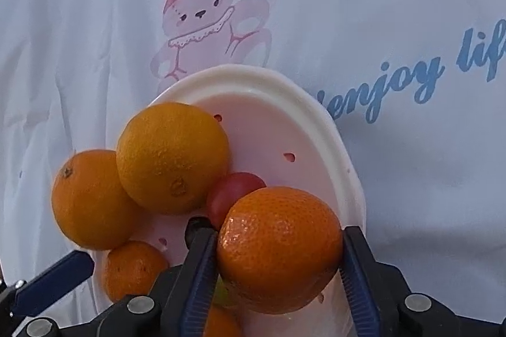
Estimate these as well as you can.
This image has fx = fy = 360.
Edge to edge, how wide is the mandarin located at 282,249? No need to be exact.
about 4 centimetres

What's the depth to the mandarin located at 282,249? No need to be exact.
about 10 centimetres

